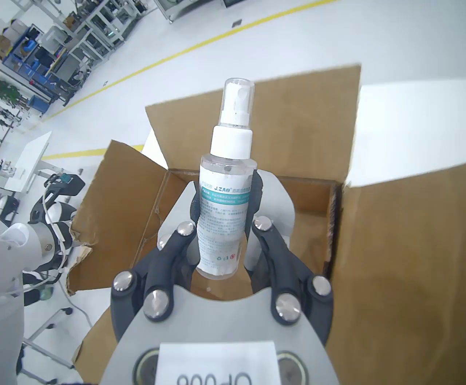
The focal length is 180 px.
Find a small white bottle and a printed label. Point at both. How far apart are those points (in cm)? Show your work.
Small white bottle: pixel (225, 171), depth ≈ 10.8 cm
Printed label: pixel (224, 194), depth ≈ 11.3 cm
Offset across the image ≈ 1.4 cm
Depth offset = 11.3 − 10.8 = 0.5 cm
Straight-line distance = √(offset across the image² + depth offset²) = √(1.4² + 0.5²) = 1.5 cm
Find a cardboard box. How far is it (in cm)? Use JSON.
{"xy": [398, 261], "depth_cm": 12.3}
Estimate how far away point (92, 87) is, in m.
3.514
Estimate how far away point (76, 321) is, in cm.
136.0
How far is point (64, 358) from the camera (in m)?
1.267
